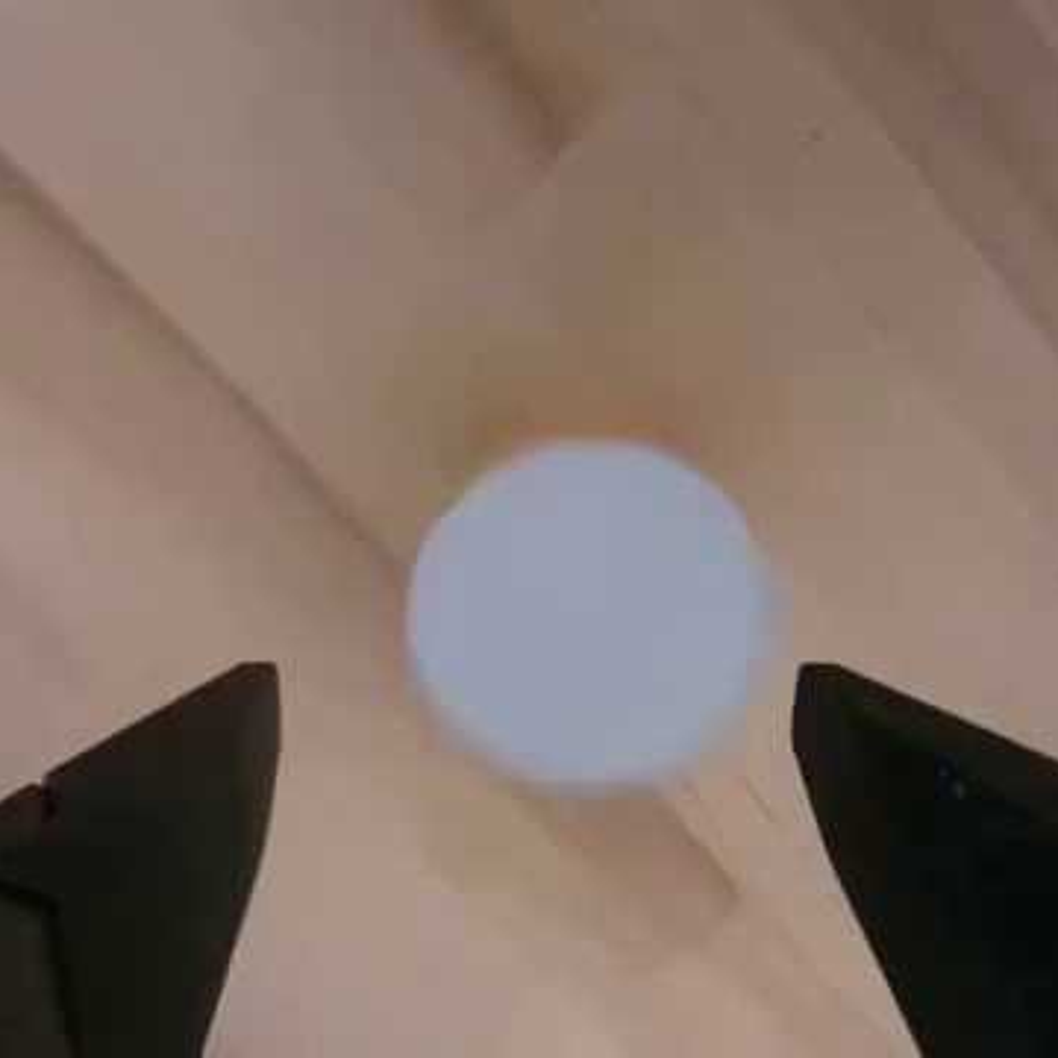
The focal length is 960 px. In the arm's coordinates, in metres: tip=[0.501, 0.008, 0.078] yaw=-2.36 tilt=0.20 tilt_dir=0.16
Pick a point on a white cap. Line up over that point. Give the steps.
White cap: at (592, 612)
Spot straight below the gripper: (554, 675)
Offset right in the picture ≈ 0.005 m
Offset up in the picture ≈ 0.008 m
Picture right, in the arm's axes = (cos(yaw), sin(yaw)) = (cos(-2.36), sin(-2.36)) = (-0.710, -0.704)
Picture up, in the arm's axes = (-sin(yaw), cos(yaw)) = (0.704, -0.710)
Move = offset right × picture right + offset up × picture up = 0.005 × (-0.710, -0.704) + 0.008 × (0.704, -0.710) = (0.002, -0.009) m
Goal = tip + move = (0.501, 0.008) + (0.002, -0.009) = (0.503, -0.001) m
Distance to move = √(0.002² + (-0.009)²) = 0.009 m
Lined up to begin with (within 0.02 m)? 0.009 < 0.02, so yes
